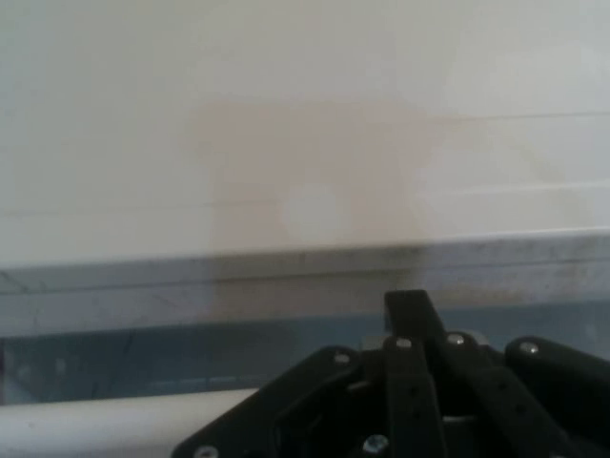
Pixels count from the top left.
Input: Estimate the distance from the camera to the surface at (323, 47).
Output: I'd say 249 mm.
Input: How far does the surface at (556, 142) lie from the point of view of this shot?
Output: Roughly 219 mm.
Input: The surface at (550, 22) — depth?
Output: About 258 mm.
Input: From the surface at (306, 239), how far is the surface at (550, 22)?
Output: Somewhere around 157 mm.
